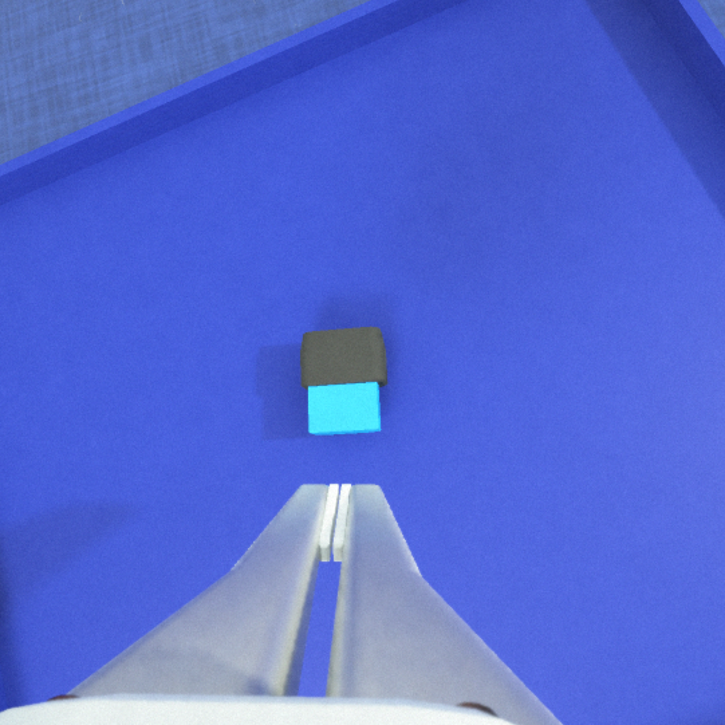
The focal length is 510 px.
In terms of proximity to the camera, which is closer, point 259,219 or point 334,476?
point 334,476

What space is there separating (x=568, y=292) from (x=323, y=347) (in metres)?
0.087

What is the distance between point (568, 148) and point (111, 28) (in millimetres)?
212

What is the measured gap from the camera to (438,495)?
0.169m

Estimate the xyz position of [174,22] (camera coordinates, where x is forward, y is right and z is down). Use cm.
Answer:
(23.3, -8.5, -15.4)

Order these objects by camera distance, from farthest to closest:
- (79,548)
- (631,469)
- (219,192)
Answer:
1. (219,192)
2. (79,548)
3. (631,469)

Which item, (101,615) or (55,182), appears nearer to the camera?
(101,615)

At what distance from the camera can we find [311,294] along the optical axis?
191mm

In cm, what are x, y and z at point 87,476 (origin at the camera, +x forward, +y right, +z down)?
(18.8, -10.1, 4.2)

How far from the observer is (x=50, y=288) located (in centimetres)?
20.8

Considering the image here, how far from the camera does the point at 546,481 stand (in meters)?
0.165

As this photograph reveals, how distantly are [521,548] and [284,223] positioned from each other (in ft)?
0.472

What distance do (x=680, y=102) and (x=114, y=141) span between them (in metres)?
0.219

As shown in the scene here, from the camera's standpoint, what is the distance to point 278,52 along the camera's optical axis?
201 millimetres

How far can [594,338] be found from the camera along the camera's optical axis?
0.567ft

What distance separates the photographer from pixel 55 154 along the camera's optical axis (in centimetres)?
20.7

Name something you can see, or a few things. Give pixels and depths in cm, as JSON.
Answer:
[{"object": "tray", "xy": [493, 299], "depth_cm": 18.1}, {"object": "plug", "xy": [343, 379], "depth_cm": 16.7}]

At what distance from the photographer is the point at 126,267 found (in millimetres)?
205
